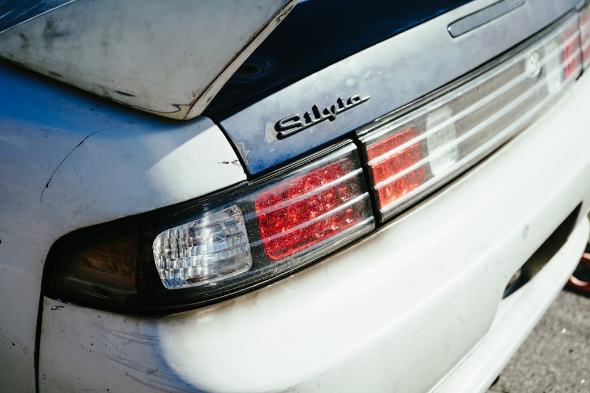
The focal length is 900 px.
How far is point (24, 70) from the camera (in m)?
1.065
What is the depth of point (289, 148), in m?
1.037
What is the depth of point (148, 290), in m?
1.011
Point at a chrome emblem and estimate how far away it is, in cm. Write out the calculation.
Position in the image: (314, 116)
Edge pixels: (277, 131), (370, 96)
Size in the image = sqrt((370 - 277)^2 + (131 - 96)^2) = 99 px
Actual size ≈ 11.5 cm
Distance = focal length * actual size / size in the image = 900 * 11.5 / 99 = 104.5 cm
